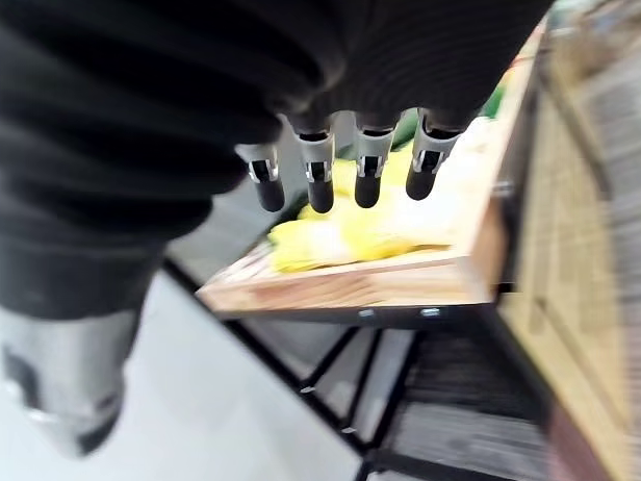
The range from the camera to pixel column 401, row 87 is 3.0 inches.
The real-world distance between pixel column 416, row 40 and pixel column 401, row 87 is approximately 0.6 inches.
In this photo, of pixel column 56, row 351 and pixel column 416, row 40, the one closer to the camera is pixel column 416, row 40.
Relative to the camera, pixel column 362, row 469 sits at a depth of 35.7 inches.
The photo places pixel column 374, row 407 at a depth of 38.2 inches.
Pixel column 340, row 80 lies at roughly 2.9 inches from the camera.
